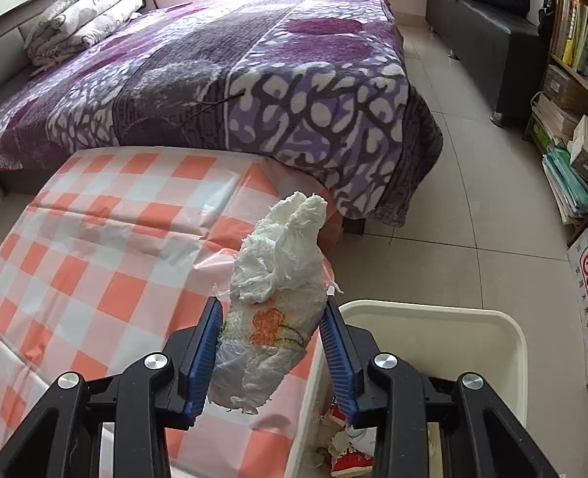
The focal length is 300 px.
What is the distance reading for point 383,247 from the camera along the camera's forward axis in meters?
0.627

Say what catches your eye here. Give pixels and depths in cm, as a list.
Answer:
- white trash bin (511, 342): 24.2 cm
- crumpled white tissue wad (278, 298): 10.4 cm
- dark bench (485, 26): 72.5 cm

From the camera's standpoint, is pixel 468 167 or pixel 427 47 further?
pixel 427 47

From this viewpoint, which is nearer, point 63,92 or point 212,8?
point 63,92

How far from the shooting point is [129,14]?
4.173 feet

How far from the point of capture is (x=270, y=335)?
0.100 metres

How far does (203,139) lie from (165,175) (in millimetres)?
101

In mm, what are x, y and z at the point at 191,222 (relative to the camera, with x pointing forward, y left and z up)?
(349, 124, 19)

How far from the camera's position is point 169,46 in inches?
22.40

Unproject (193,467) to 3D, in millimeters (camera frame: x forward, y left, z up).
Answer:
(194, 83, -201)

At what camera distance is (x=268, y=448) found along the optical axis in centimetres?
20.7

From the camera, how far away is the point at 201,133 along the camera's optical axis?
46.7cm

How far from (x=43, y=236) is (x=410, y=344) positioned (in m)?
0.565

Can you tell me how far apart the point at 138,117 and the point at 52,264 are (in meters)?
0.308

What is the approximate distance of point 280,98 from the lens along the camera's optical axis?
41.2 centimetres

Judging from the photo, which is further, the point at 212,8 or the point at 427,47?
the point at 427,47

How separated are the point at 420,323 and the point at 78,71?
122.0cm

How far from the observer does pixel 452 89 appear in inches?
41.29
